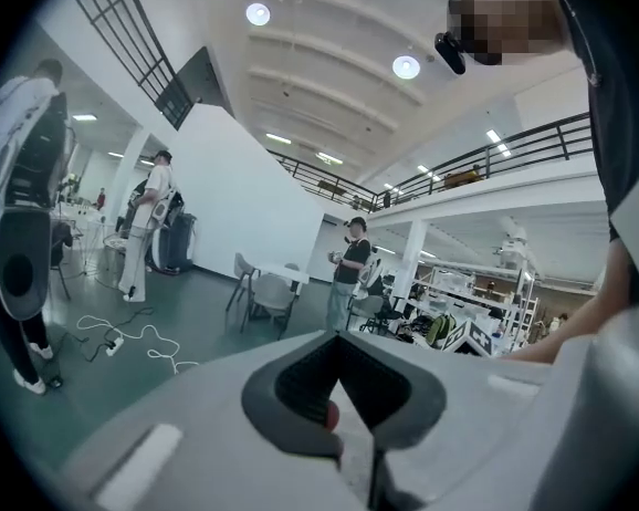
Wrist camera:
**Question:** Estimate depth: the spot at (334,199).
**Answer:** 5.13 meters

**Question:** Depth of the spot at (189,334) from the viewer?
**Answer:** 1.34 meters

**Question:** What distance is the spot at (385,216) from the camera at?
**Answer:** 4.05 meters

